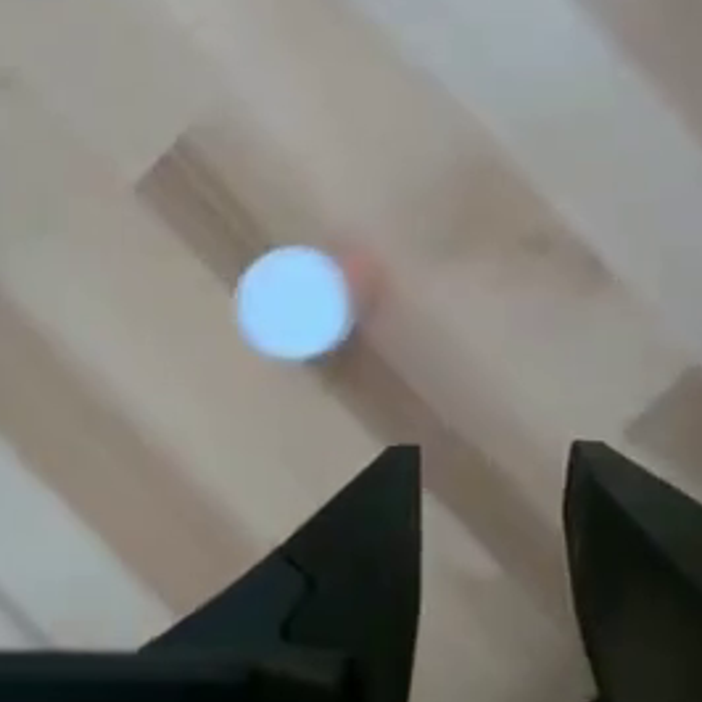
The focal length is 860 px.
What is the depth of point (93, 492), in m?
0.28
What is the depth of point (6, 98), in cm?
26.5
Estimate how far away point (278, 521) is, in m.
0.28
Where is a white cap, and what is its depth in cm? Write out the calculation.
Position in the image: (291, 291)
Opposite edges: (236, 303), (352, 303)
Size in the image = 352 - 236 = 116 px
Actual size ≈ 2.9 cm
Depth = focal length × actual size / size in the image = 860 × 2.9 / 116 = 21.5 cm
